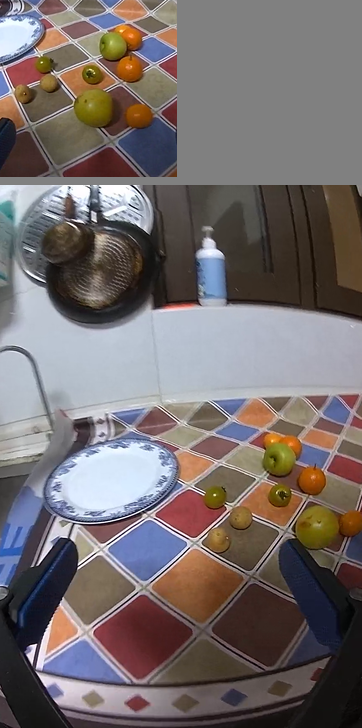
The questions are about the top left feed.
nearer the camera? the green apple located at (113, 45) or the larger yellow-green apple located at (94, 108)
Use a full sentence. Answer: The green apple located at (113, 45) and the larger yellow-green apple located at (94, 108) differ in depth, and the closer of them is the larger yellow-green apple.
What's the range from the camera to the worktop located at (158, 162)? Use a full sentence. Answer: Looking through the camera, the worktop located at (158, 162) is about 20.8 cm away.
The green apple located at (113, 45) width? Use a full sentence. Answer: A grasp on the green apple located at (113, 45) requires a jaw opening of about 4.8 cm.
